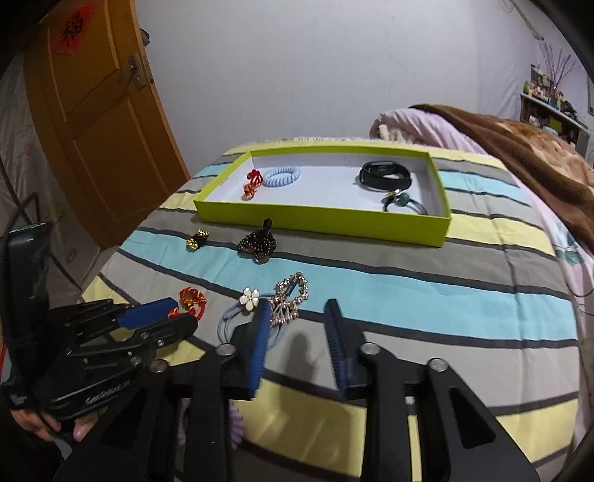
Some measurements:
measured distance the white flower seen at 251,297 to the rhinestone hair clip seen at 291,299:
3.2 cm
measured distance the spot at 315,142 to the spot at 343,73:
95.8 cm
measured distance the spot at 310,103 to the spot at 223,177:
106.1 cm
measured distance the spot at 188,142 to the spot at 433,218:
142.0 cm
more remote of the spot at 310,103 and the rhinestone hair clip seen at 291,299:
the spot at 310,103
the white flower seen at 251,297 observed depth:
16.7 cm
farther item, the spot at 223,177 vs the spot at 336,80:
the spot at 336,80
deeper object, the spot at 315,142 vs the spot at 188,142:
the spot at 188,142
